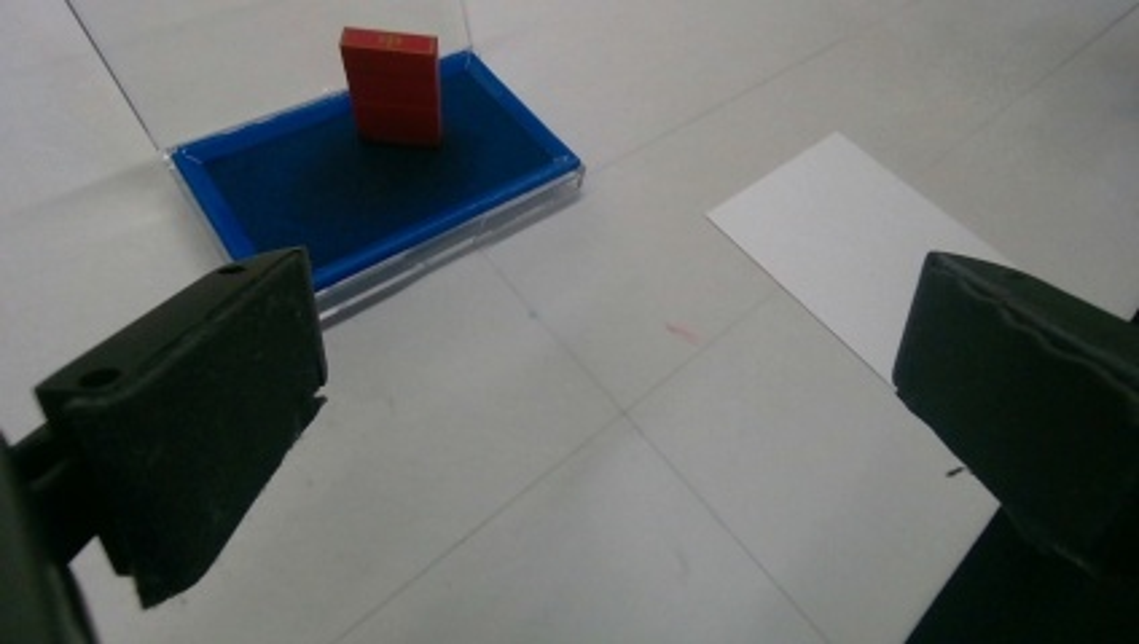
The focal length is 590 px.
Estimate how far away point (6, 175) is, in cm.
21.7
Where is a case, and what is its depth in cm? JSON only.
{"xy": [226, 68], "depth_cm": 26.3}
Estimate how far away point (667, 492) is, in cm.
19.0
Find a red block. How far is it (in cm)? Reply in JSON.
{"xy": [390, 60], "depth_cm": 20.2}
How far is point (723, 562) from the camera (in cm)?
18.1
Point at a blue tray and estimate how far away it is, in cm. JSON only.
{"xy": [294, 183], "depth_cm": 21.6}
